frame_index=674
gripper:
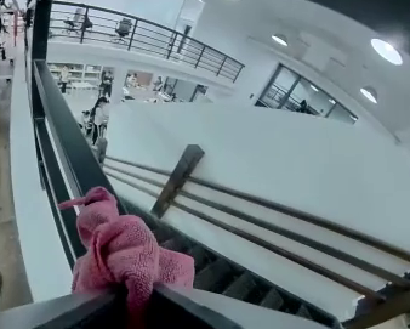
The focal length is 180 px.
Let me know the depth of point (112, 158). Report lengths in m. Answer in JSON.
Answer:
{"answer_m": 3.30}
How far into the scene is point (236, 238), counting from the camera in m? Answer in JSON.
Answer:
{"answer_m": 1.78}
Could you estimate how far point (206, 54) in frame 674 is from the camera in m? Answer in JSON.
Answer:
{"answer_m": 6.49}
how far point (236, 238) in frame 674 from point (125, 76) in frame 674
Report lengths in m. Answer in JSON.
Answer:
{"answer_m": 5.12}
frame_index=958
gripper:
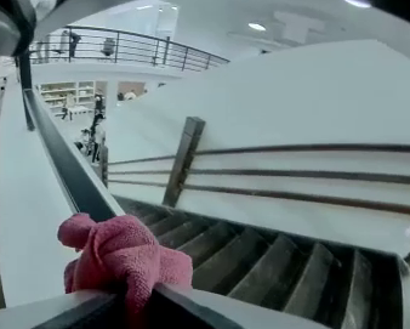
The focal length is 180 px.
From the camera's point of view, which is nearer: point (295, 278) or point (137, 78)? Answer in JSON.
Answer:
{"answer": "point (295, 278)"}
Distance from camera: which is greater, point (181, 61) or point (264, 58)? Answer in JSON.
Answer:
{"answer": "point (181, 61)"}
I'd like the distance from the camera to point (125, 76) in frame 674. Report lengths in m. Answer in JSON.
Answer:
{"answer_m": 4.83}
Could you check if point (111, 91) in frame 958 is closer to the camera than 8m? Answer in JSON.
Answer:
{"answer": true}
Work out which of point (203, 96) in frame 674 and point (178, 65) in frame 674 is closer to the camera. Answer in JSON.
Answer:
{"answer": "point (178, 65) in frame 674"}
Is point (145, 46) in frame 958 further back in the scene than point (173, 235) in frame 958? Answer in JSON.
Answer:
{"answer": true}
